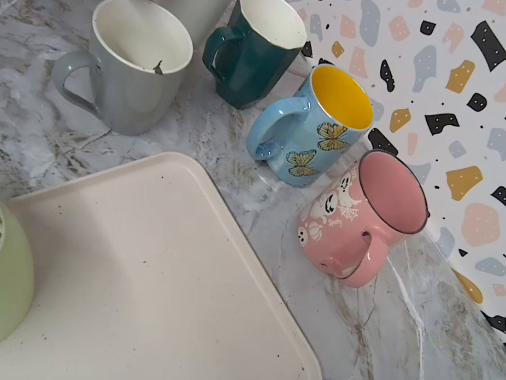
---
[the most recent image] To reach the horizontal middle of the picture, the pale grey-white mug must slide right.
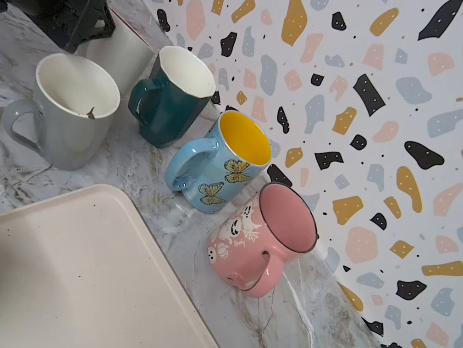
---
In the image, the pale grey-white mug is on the left.
